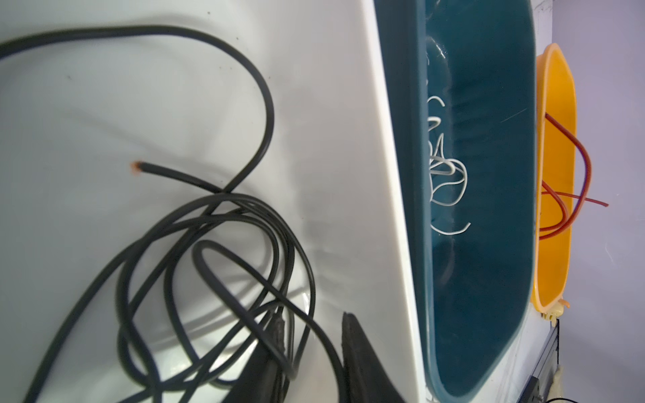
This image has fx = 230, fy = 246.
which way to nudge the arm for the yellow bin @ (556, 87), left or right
Right
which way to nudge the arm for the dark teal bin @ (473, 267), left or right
Right
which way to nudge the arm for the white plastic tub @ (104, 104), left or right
Left
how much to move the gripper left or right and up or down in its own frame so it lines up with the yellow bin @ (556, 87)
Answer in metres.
Right by 0.298 metres, up by 0.077 metres
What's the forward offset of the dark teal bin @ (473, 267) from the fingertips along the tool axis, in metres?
0.100 metres
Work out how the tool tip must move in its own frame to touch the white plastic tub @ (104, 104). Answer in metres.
Left by 0.075 metres, up by 0.079 metres, forward by 0.026 metres
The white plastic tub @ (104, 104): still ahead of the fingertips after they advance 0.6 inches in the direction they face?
Yes
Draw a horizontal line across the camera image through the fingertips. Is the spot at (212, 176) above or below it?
Above
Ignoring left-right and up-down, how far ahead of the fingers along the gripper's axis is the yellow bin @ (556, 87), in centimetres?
24.0 centimetres
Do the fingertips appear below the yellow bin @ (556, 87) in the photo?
Yes
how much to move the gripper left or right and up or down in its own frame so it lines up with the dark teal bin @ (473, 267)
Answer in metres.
Right by 0.150 metres, down by 0.063 metres
